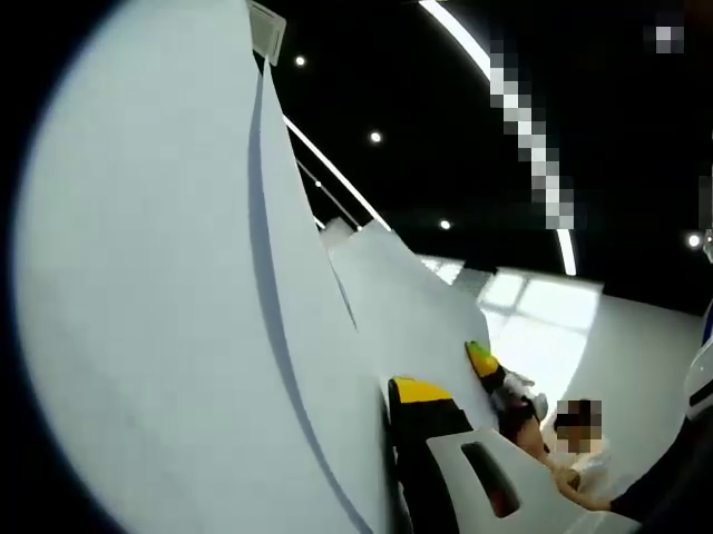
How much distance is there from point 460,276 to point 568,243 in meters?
2.046

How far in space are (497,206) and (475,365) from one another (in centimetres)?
288.7

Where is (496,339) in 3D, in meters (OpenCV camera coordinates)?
(1.447, 0.871, 2.480)

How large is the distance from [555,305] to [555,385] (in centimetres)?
97.4

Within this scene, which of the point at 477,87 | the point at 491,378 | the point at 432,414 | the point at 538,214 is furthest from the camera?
the point at 538,214

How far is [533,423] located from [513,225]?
302.5cm

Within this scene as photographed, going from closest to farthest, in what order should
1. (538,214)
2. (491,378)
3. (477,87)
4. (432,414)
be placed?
(432,414)
(491,378)
(477,87)
(538,214)

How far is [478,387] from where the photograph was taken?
8.96 inches

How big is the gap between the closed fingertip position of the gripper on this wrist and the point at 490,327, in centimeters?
300.5

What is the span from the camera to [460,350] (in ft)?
0.802

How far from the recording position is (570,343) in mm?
1702

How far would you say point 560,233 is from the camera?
68.64 inches

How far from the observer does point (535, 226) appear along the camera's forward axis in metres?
2.390

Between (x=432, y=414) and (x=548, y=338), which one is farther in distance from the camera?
(x=548, y=338)

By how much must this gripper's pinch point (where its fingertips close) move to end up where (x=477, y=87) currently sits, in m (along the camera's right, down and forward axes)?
(0.925, -1.701, 1.399)

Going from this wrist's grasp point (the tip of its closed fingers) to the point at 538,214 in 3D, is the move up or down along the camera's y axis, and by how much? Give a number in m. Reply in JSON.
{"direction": "up", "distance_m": 0.677}

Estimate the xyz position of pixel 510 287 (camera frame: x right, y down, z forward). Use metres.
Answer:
(1.829, 0.270, 2.822)

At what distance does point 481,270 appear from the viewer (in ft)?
11.228

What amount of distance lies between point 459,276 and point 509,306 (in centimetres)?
116.4

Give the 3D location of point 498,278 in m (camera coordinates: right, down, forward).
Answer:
(1.772, 0.159, 3.086)

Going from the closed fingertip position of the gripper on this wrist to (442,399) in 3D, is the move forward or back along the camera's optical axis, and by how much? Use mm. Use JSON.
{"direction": "back", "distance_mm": 48}

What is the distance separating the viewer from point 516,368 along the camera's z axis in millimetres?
2037

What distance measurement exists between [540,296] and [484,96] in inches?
92.05

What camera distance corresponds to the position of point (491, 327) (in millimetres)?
2644

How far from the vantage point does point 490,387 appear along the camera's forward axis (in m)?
0.229

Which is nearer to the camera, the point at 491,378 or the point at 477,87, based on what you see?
the point at 491,378
